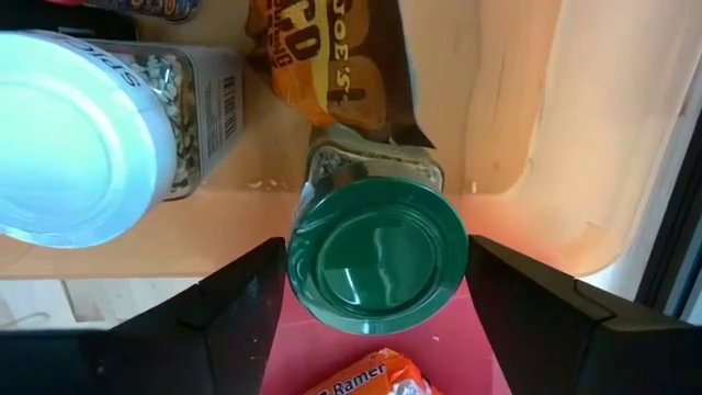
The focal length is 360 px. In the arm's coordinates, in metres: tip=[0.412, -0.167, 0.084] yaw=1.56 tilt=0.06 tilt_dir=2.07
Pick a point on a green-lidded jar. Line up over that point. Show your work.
Green-lidded jar: pixel (378, 255)
Where the gripper would land: (383, 255)
Gap right in the image ≈ -0.005 m
Gap up in the image ≈ 0.011 m
Image right, in the arm's axes = (cos(yaw), sin(yaw)) = (cos(1.56), sin(1.56)) = (0.011, 1.000)
Image up, in the arm's axes = (-sin(yaw), cos(yaw)) = (-1.000, 0.011)
Move = gap right × image right + gap up × image up = -0.005 × (0.011, 1.000) + 0.011 × (-1.000, 0.011) = (-0.011, -0.005) m
Goal = tip + move = (0.412, -0.167) + (-0.011, -0.005) = (0.401, -0.172) m
Length of the move = √((-0.011)² + (-0.005)²) = 0.012 m
Lined up to begin with (within 0.02 m)? 0.012 < 0.02, so yes
